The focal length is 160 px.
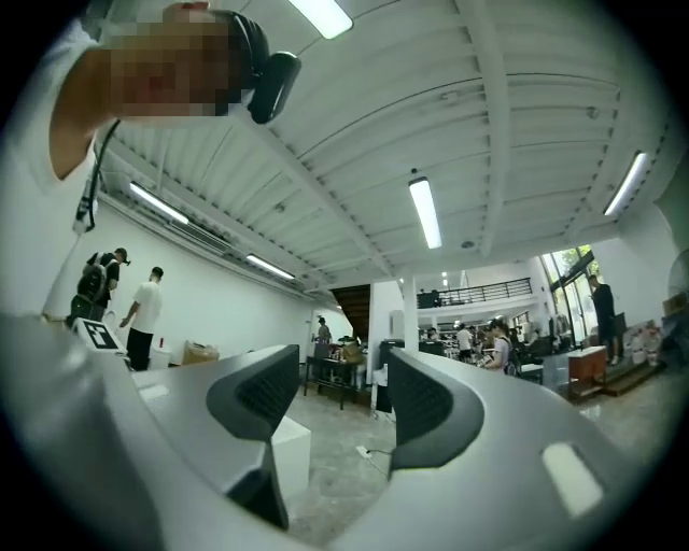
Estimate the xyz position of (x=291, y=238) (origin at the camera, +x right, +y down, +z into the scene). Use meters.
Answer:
(-1.040, -0.558, 2.917)

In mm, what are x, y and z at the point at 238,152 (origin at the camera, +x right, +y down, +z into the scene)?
(-1202, -1286, 1371)

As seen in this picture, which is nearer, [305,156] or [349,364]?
[305,156]

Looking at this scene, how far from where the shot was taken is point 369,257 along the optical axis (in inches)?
112.52

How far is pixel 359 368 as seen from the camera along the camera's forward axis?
3208 mm

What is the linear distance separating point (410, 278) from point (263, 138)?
3326mm

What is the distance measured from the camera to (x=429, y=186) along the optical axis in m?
1.334

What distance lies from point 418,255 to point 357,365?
265.2 centimetres

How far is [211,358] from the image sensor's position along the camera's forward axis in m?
2.652

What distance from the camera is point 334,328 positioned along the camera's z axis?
17.668ft

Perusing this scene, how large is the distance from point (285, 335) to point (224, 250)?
3111 mm

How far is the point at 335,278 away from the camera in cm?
424.8

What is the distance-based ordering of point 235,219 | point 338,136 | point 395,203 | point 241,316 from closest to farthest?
point 338,136 < point 395,203 < point 235,219 < point 241,316

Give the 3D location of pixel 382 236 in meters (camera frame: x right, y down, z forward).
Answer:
(0.597, -0.534, 2.643)

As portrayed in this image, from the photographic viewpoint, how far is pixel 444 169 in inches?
56.34

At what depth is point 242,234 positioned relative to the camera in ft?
8.411

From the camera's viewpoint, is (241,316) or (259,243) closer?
(259,243)

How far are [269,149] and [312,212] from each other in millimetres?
1089

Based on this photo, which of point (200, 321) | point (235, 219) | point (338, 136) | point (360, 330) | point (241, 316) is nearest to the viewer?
point (338, 136)

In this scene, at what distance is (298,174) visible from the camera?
4.979 feet

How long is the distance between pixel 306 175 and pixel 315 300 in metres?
4.438

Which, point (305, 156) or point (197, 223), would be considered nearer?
point (305, 156)

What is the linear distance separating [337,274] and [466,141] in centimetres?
371.8
